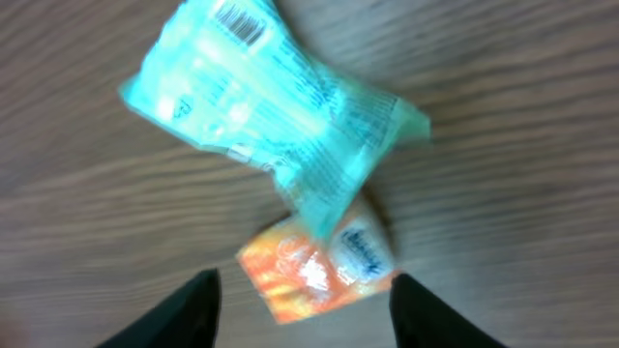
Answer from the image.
Q1. Along the gripper's pointing direction, how far is the fingertip plane from the package @ (312, 275) in inches?
A1. 2.5 inches.

Q2. What about the teal packet @ (228, 87), within 2.9 inches of the jaw tips?
A2. No.

